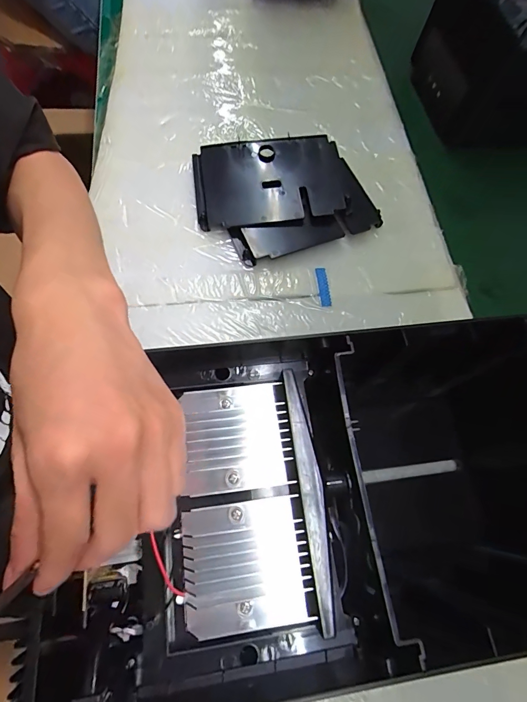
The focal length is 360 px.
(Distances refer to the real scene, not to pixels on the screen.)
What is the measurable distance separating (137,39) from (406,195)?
49.3 cm

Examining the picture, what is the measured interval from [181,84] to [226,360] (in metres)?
0.49

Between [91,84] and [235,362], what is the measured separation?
121.2cm

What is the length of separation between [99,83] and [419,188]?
19.02 inches

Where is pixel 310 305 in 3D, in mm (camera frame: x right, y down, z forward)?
(53, -51, 405)

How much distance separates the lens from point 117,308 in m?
0.20

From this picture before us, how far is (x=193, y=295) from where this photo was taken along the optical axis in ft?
1.31

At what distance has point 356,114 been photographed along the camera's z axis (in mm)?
543

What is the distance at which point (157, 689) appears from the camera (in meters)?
0.20

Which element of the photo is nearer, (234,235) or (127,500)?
(127,500)

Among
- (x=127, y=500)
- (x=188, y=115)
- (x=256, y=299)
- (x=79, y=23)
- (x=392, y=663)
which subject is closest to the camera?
(x=127, y=500)

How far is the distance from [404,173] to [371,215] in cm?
10.0

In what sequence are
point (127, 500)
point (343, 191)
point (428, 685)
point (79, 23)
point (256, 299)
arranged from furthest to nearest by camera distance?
point (79, 23) > point (343, 191) > point (256, 299) > point (428, 685) > point (127, 500)

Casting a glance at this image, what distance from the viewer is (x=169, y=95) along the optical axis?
528 millimetres

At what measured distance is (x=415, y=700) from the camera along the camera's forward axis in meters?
0.28

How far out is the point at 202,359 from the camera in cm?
25.4

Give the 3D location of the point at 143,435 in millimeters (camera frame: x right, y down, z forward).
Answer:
(-52, 36, 157)

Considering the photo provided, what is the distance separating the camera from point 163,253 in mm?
419

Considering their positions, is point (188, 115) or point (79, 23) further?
point (79, 23)

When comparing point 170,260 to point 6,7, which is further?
point 6,7

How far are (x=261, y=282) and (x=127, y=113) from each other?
335 millimetres

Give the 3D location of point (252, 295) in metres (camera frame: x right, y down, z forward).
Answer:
(-0.013, -0.062, 0.404)

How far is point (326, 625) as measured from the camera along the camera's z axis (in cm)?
19.7
